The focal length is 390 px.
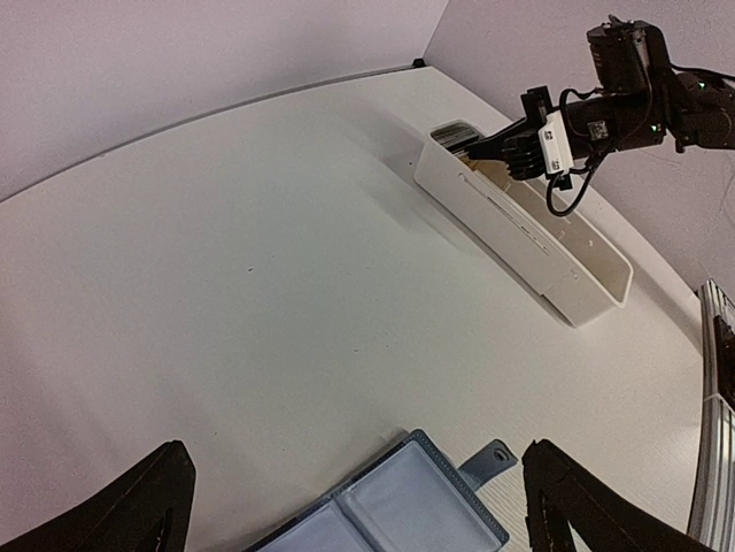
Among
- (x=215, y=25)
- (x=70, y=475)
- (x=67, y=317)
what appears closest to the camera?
(x=70, y=475)

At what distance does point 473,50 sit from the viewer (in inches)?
25.95

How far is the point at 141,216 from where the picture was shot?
0.948ft

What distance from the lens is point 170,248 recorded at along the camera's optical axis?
0.281m

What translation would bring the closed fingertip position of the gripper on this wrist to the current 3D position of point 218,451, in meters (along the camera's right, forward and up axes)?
(-0.082, 0.115, -0.056)

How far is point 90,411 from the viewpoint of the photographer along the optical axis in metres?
0.192

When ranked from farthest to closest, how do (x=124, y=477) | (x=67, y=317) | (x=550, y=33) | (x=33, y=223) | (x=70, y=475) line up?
(x=550, y=33) > (x=33, y=223) > (x=67, y=317) > (x=70, y=475) > (x=124, y=477)

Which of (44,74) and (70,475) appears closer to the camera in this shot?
(70,475)

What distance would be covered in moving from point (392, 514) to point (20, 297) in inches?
11.77

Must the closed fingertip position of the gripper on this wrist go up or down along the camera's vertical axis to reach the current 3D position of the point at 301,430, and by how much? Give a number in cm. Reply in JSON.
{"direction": "down", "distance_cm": 4.9}

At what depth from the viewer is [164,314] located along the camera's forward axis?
24.8 centimetres

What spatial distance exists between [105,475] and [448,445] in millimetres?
227

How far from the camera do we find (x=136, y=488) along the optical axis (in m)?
0.067

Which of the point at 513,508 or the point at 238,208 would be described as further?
the point at 238,208

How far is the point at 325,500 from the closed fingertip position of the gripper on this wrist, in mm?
146

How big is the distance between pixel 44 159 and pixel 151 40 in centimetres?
15.4

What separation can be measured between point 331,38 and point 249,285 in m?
0.407

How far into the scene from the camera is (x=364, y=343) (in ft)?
0.939

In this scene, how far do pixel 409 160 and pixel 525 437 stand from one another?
32.8 cm

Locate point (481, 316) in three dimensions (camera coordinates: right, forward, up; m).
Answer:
(0.113, 0.338, -0.042)

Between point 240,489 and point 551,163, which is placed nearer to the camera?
point 240,489

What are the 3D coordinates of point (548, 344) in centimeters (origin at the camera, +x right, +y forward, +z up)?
(18.6, 34.4, -7.2)

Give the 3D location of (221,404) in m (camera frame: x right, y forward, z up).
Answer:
(-0.085, 0.226, -0.084)

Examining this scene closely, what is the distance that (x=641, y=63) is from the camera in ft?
0.798

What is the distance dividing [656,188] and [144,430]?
799 millimetres

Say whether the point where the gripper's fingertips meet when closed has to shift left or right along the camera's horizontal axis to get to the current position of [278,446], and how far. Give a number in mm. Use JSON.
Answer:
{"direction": "left", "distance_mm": 48}

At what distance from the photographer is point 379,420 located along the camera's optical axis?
25.2 centimetres
